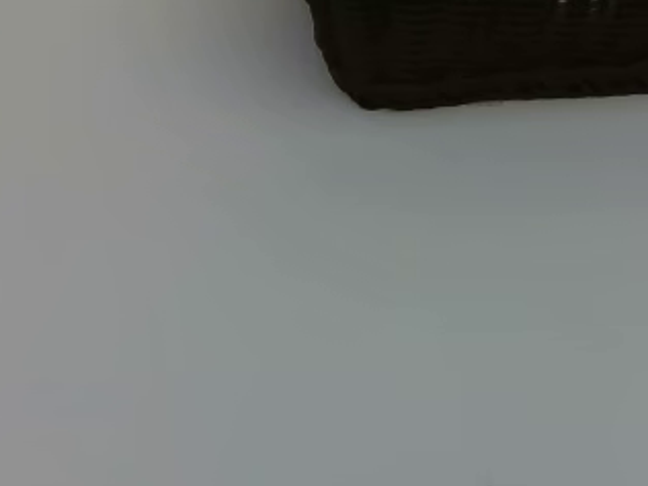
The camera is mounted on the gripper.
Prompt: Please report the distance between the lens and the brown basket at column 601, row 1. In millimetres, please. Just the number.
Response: 350

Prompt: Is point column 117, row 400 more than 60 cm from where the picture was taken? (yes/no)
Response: no

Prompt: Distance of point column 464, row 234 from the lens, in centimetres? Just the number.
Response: 35.4

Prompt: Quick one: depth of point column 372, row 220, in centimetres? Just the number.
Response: 35.9

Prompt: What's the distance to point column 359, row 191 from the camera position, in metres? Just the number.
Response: 0.367

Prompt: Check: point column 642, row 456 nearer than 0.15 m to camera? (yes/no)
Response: no

